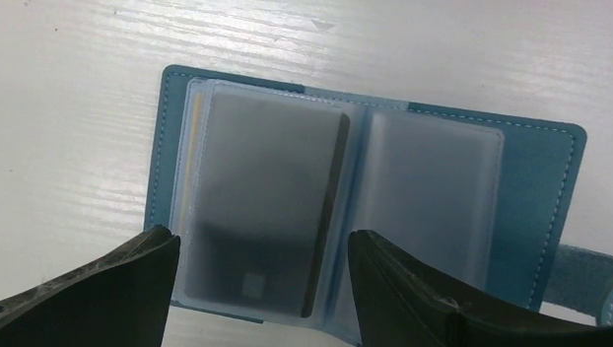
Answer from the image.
the surface at (x=365, y=225) depth from viewpoint (millimeters): 162
camera range to the surface at (x=220, y=328) (millimeters): 191
range to the surface at (x=128, y=14) (millimeters): 170
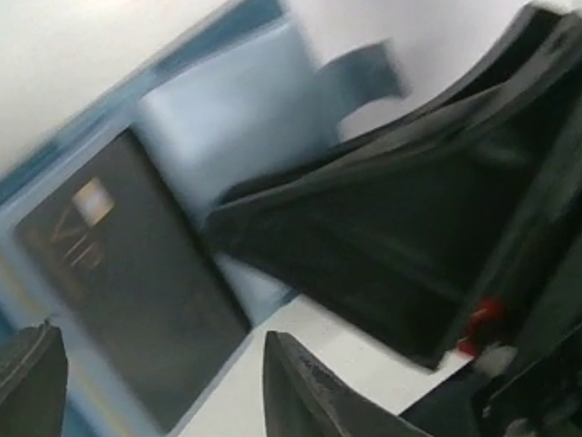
the surface at (x=520, y=361) depth from viewpoint (millimeters): 212
camera range to the surface at (x=545, y=130) (millimeters): 198
range to the surface at (x=73, y=328) (millimeters): 208
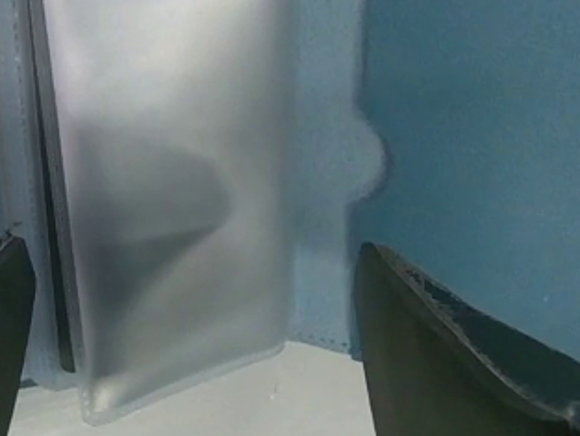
the surface at (x=254, y=294) depth from viewpoint (millimeters): 189
camera range to the surface at (x=321, y=101) (millimeters): 181
range to the surface at (x=47, y=127) (millimeters): 149
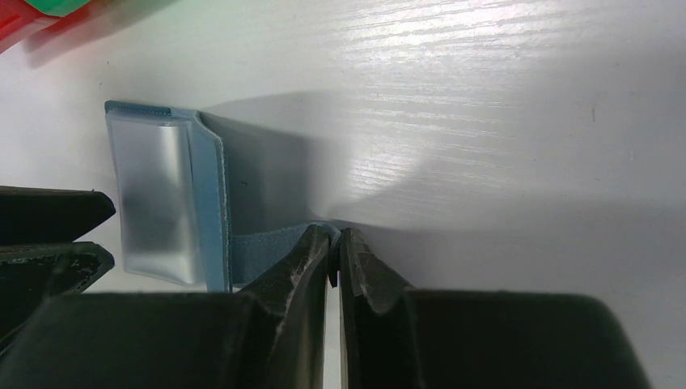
the surface at (x=244, y=201) depth from viewpoint (millimeters): 182
camera range to the surface at (x=541, y=204) (millimeters): 113
range to the surface at (x=608, y=284) (millimeters): 109
